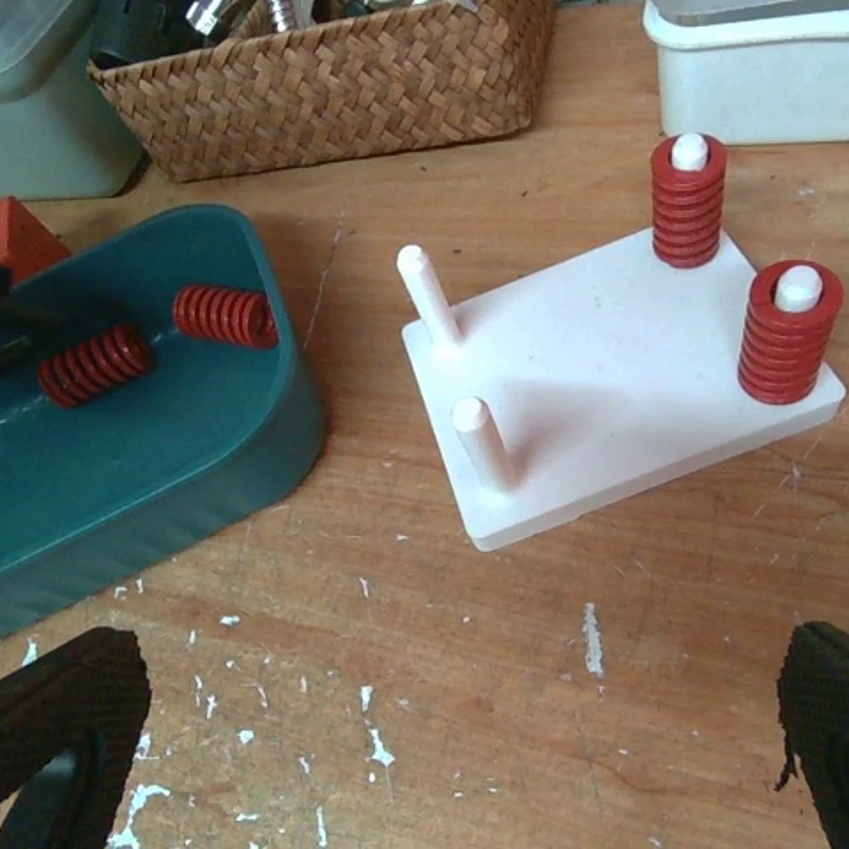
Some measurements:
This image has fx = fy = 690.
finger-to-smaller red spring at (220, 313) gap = 11.8 inches
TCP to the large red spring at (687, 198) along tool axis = 8.8 inches
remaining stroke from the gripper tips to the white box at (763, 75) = 11.5 inches
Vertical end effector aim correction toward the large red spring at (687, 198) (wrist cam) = up
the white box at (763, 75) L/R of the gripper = right
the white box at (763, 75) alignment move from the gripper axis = right by 5.5 inches, up by 2.9 inches
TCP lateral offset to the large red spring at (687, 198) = right by 3.5 inches
